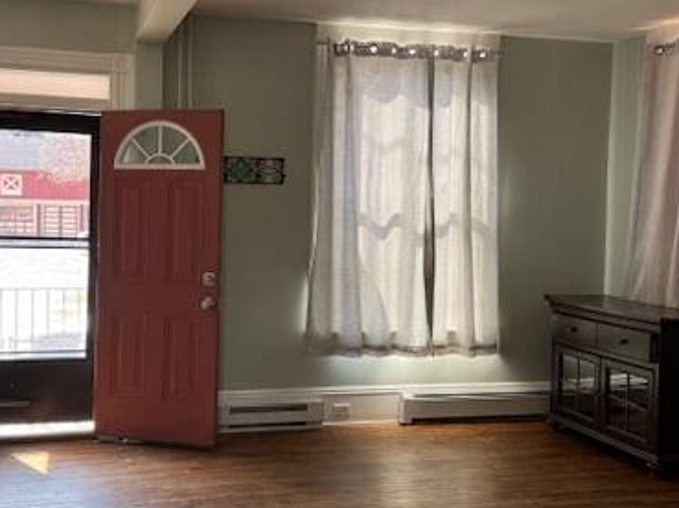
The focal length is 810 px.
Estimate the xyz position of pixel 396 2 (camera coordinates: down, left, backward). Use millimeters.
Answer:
(-1439, -324, -4642)

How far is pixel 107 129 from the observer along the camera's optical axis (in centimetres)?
462

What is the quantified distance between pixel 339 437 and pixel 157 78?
246 cm

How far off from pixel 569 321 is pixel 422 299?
3.07 feet

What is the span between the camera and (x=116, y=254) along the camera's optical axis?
4690 mm

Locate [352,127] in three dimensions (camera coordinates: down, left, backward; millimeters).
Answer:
(-805, -78, -5180)

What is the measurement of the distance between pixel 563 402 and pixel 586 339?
1.64 feet

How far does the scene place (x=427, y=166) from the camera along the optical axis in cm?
533

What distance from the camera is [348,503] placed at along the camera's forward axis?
3969 millimetres

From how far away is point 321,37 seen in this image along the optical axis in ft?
16.9

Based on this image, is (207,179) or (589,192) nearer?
(207,179)

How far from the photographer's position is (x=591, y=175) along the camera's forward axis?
581 cm

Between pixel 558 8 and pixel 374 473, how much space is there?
2843 mm

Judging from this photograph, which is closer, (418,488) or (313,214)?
(418,488)

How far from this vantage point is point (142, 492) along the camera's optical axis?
13.0 feet

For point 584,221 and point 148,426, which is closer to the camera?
point 148,426

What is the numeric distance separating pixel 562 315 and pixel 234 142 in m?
2.39

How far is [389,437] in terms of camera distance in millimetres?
5140

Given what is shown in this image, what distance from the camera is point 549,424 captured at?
5537mm

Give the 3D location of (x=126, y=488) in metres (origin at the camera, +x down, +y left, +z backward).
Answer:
(1.16, 1.05, -3.99)

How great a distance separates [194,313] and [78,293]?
2.84ft
